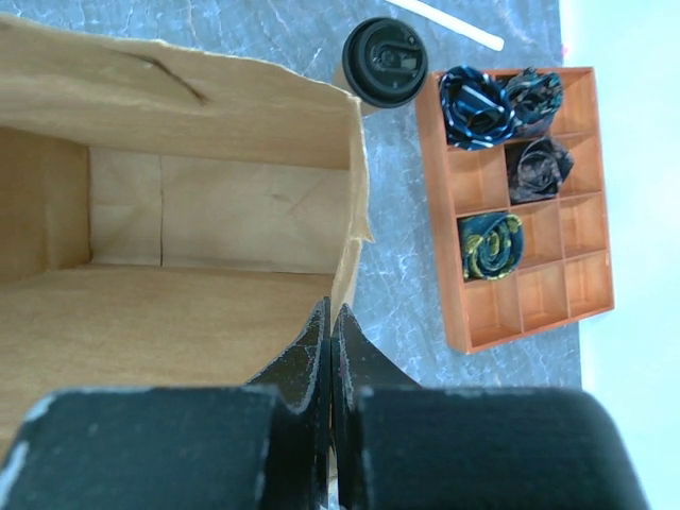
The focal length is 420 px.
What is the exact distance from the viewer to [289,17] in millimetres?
473

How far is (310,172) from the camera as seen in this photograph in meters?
0.400

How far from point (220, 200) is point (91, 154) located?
0.124 metres

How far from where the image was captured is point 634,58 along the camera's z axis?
0.531 m

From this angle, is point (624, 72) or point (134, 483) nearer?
point (134, 483)

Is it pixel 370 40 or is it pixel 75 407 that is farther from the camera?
pixel 370 40

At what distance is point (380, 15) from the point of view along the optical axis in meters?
0.510

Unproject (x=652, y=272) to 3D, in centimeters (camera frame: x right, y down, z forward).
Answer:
(42.0, 2.2, 54.9)

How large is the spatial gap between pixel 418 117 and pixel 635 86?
0.290 meters

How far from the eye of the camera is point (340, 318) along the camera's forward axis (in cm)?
12.5

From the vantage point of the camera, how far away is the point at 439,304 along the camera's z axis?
557mm

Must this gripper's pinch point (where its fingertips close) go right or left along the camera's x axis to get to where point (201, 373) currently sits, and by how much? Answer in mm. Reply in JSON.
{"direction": "left", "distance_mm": 73}

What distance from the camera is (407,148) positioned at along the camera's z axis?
53.1cm

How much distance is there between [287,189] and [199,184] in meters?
0.087

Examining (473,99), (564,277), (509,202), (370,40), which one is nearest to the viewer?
(370,40)

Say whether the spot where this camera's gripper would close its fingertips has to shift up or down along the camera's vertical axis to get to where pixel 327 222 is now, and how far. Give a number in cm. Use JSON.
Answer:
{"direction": "up", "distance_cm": 5.4}

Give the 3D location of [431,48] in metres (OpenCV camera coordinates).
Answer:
(0.122, -0.270, 0.536)

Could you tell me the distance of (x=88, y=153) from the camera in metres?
0.384

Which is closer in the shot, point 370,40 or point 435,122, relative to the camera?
point 370,40

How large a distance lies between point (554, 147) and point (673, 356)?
1.039 ft

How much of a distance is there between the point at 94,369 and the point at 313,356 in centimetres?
18.6

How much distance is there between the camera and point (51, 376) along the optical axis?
8.48 inches

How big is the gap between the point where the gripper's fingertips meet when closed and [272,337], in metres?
0.136

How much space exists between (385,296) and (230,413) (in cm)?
50.3

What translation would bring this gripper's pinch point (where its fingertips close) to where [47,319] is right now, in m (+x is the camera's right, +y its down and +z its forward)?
(-0.194, 0.022, 0.128)

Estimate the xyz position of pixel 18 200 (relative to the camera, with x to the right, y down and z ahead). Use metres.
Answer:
(-0.247, -0.043, 0.318)

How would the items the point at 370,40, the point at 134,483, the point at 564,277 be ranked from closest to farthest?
the point at 134,483 < the point at 370,40 < the point at 564,277
